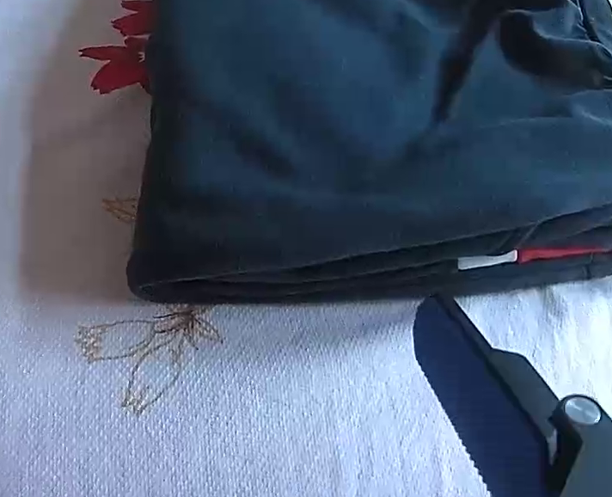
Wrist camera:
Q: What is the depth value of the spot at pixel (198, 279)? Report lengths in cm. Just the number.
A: 16.6
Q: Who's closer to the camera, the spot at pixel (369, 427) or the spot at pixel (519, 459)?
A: spot at pixel (519, 459)
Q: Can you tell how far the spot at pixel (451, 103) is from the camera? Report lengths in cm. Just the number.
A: 23.1
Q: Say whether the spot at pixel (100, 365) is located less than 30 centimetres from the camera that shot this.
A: Yes.
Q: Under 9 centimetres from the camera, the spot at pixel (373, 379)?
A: No.
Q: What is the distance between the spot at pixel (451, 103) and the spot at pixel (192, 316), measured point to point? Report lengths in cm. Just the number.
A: 14.7
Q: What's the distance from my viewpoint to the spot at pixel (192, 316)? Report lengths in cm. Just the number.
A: 18.7
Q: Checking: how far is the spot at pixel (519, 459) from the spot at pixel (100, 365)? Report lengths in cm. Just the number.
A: 13.6
